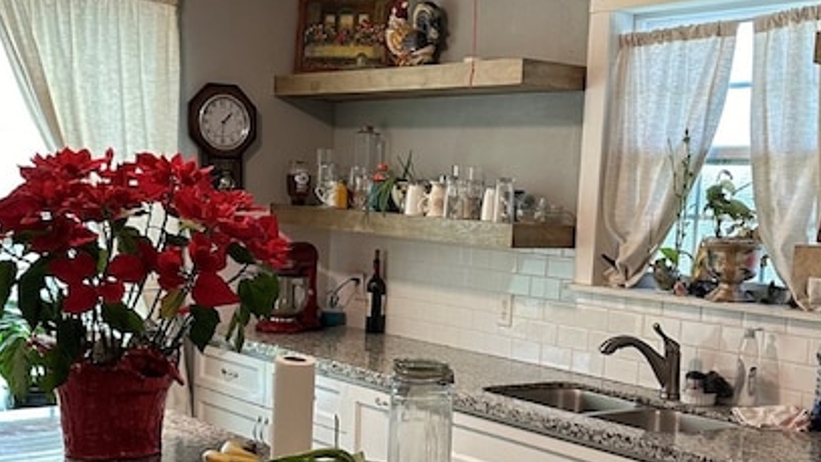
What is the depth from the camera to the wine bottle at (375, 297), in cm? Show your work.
Opposite edges: (377, 249), (375, 335)
Actual size across the view ≈ 34.9 cm
Size in the image = sqrt((377 - 375)^2 + (335 - 249)^2) = 86 px
Focal length ≈ 1200 px
Depth = focal length * actual size / size in the image = 1200 * 34.9 / 86 = 487.0 cm
